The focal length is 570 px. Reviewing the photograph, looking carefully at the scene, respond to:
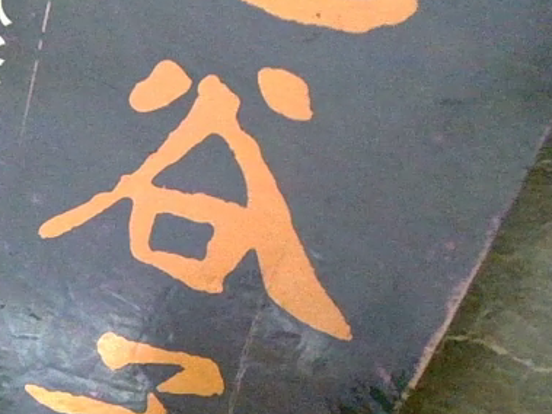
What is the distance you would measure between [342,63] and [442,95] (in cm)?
1.3

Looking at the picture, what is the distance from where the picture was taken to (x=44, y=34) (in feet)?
0.293

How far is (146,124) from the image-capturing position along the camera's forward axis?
8.6cm

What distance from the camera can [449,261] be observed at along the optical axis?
0.245 feet

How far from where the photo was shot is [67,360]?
0.092m

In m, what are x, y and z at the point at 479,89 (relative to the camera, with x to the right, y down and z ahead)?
(0.025, -0.014, 0.073)

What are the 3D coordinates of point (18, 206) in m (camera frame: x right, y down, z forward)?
(-0.043, 0.000, 0.093)

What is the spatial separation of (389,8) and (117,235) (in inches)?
2.00

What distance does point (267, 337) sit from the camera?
0.082 m

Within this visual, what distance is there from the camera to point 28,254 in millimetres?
93

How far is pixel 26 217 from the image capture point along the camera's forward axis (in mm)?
93

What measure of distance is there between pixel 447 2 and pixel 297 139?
0.025 meters

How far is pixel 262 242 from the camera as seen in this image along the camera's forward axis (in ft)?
0.267

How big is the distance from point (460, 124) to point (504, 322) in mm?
27

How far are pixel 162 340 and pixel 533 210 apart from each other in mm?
56

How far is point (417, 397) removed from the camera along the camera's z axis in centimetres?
8.4

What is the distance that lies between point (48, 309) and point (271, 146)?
0.047m

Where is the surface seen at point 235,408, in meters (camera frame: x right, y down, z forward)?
(-0.006, 0.031, 0.084)
